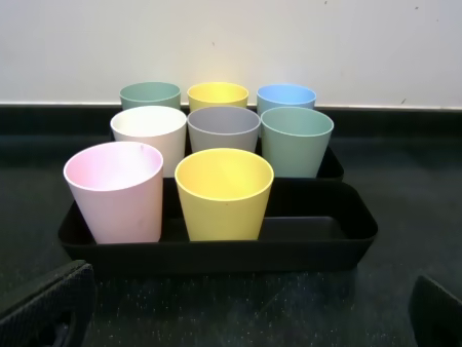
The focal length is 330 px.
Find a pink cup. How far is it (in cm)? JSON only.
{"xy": [113, 172], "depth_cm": 29.2}
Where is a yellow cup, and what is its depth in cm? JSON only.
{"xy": [225, 176], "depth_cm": 29.0}
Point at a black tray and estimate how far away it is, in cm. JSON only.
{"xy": [318, 231], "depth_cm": 33.6}
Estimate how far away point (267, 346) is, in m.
0.234
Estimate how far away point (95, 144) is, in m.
0.463
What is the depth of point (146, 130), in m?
0.369
